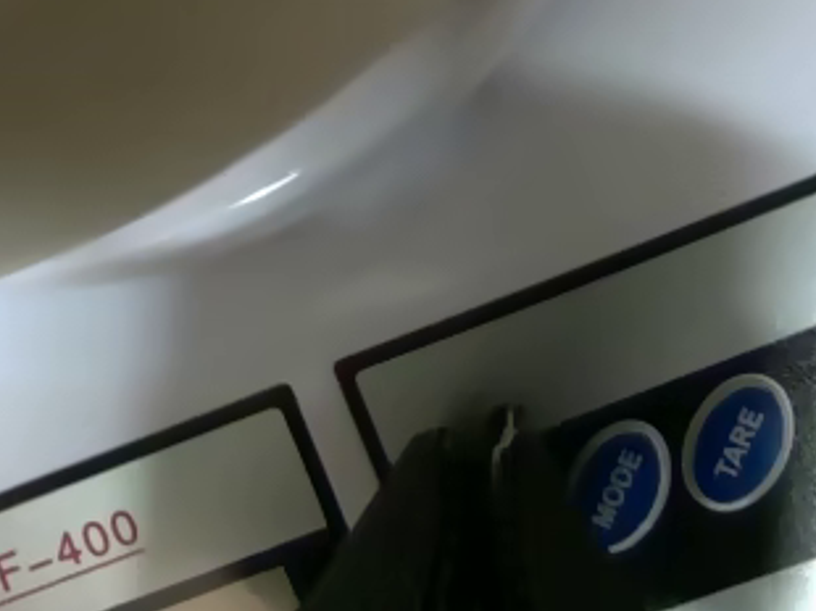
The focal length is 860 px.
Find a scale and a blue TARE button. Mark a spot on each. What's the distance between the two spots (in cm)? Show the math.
Scale: at (667, 251), depth ≈ 9.4 cm
Blue TARE button: at (735, 449), depth ≈ 9.3 cm
Offset across the image ≈ 2.3 cm
Depth offset = 9.4 - 9.3 = 0.1 cm
Distance = √(offset across the image² + depth offset²) = √(2.3² + 0.1²) = 2.3 cm
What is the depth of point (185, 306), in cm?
9.8
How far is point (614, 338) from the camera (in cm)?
9.4
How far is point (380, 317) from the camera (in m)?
0.096
